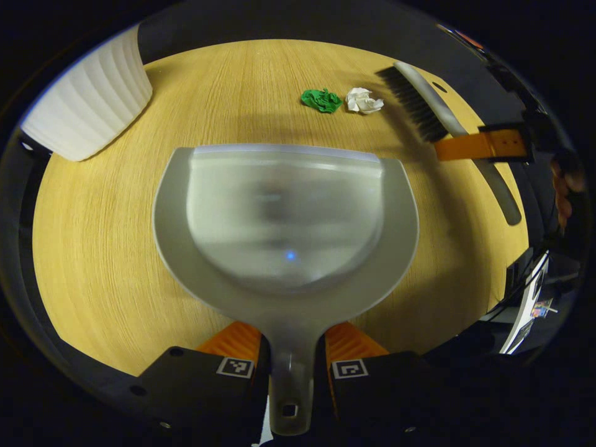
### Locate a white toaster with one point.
I can't find the white toaster in this picture.

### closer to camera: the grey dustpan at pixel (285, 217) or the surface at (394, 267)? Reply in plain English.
Looking at the grey dustpan at pixel (285, 217) and the surface at (394, 267), the camera sits closer to the surface at (394, 267).

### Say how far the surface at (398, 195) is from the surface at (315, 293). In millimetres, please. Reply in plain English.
The segment joining the surface at (398, 195) and the surface at (315, 293) has a length of 118 mm.

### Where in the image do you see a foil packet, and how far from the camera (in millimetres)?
This image doesn't seem to have a foil packet in it.

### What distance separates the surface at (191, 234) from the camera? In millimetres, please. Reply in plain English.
The surface at (191, 234) is at a depth of 147 mm.

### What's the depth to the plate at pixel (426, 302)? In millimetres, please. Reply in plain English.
No plate in view, so I can't say.

